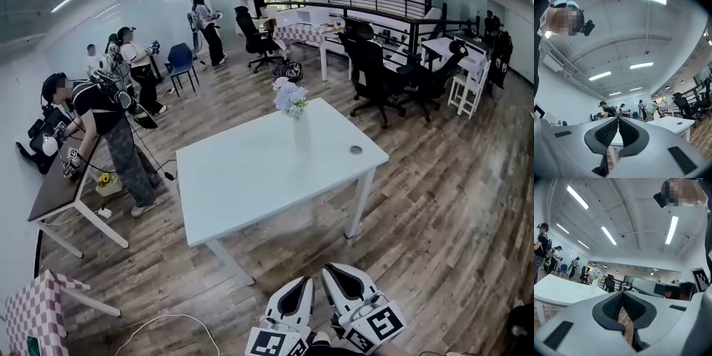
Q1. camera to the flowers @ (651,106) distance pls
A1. approx. 0.53 metres

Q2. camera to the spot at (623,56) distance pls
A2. approx. 2.71 metres

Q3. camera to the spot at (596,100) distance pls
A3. approx. 4.67 metres

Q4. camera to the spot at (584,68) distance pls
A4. approx. 2.67 metres

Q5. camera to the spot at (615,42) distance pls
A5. approx. 1.77 metres

